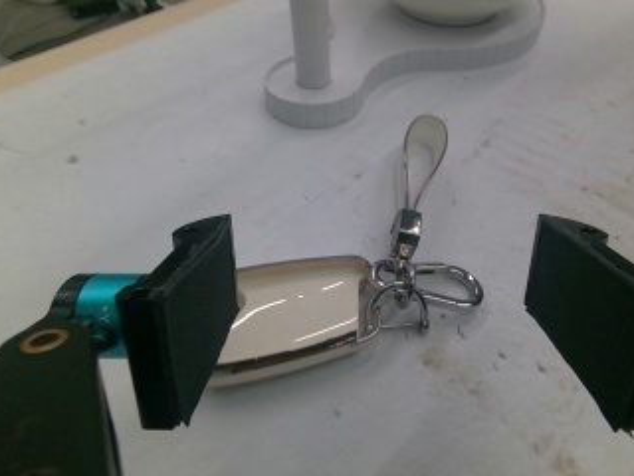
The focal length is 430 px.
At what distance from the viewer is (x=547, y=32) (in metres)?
0.31

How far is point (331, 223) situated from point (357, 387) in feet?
0.25

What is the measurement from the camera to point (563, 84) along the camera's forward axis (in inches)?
10.34

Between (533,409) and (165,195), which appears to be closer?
(533,409)

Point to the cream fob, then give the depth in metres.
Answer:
(296, 312), 0.155 metres

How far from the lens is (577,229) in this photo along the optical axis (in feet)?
0.30

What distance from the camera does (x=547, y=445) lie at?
0.439 ft

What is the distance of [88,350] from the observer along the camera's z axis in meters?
0.07

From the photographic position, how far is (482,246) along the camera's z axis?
0.608ft

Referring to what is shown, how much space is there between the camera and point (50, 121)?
0.26 m

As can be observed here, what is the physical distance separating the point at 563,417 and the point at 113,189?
0.22m

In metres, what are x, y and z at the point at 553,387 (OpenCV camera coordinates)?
(0.083, 0.053, 0.145)

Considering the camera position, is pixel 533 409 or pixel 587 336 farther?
pixel 533 409

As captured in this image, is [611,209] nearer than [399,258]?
No

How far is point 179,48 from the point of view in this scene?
0.31 meters

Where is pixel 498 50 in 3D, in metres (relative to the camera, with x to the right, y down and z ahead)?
(0.119, -0.122, 0.272)

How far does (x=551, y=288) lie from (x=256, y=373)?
0.10m

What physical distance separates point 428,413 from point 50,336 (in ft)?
0.38
